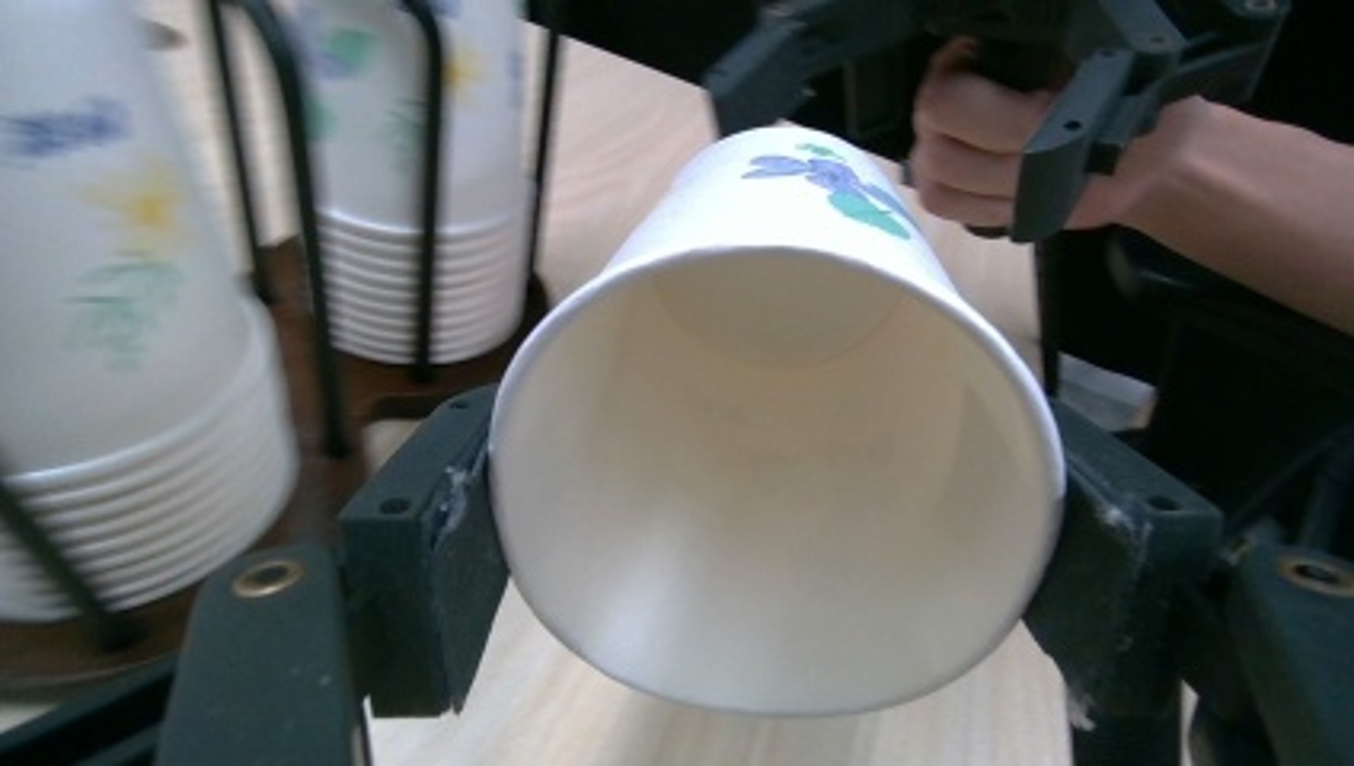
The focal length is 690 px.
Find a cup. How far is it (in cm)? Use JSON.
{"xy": [777, 454], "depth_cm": 12.1}
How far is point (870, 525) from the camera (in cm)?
9.7
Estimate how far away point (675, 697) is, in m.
0.085
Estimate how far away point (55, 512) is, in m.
0.125
